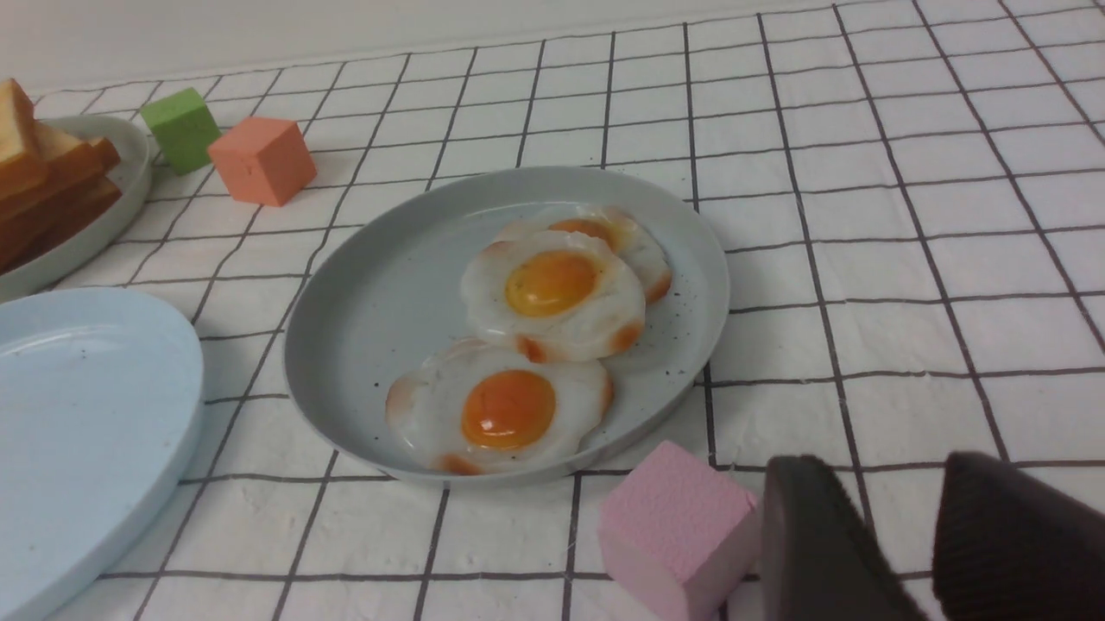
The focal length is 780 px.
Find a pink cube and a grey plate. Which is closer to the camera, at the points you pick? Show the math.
Pink cube: pixel (680, 518), depth ~ 22.2 cm
Grey plate: pixel (377, 316), depth ~ 35.8 cm
Comparison: 22.2 < 35.8
Closer to the camera: pink cube
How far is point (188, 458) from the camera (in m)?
0.307
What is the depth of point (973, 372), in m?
0.286
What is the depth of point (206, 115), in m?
0.478
